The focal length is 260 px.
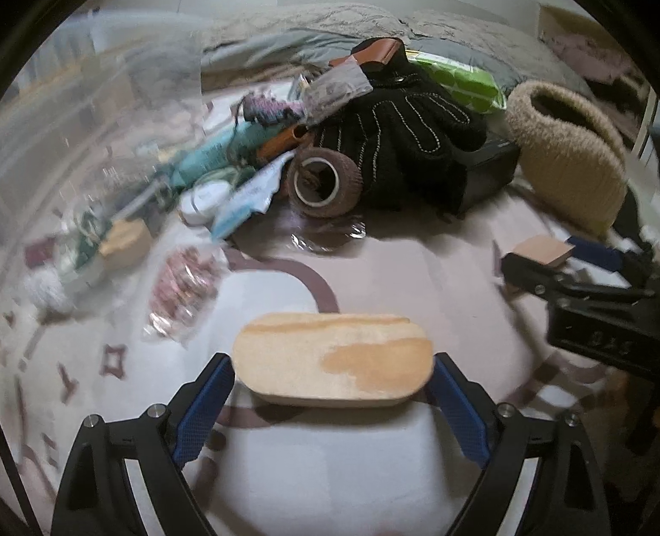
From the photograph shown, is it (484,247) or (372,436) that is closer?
(372,436)

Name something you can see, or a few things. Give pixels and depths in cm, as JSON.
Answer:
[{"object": "brown tape roll", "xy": [323, 183], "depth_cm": 15.3}, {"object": "pale oval wooden block", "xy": [334, 361], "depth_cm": 10.0}]

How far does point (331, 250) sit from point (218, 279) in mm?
77

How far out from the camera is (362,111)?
183mm

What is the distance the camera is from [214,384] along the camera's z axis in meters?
0.087

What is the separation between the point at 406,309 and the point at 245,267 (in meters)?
0.104

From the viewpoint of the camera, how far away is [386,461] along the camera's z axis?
90 mm

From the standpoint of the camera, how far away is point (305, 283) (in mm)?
155

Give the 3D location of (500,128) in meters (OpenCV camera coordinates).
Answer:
(0.212, -0.179, 0.241)

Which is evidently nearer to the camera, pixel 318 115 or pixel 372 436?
pixel 372 436

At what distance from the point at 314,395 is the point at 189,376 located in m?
0.076

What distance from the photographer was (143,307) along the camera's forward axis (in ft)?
0.489

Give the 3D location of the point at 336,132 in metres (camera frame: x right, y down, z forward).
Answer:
(0.005, -0.106, 0.186)

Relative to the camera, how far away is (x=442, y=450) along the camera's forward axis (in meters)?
0.090

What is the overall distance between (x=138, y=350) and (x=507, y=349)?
219mm

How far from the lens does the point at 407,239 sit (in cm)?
17.1

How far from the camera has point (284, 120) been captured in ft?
0.710

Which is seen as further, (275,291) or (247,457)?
(275,291)
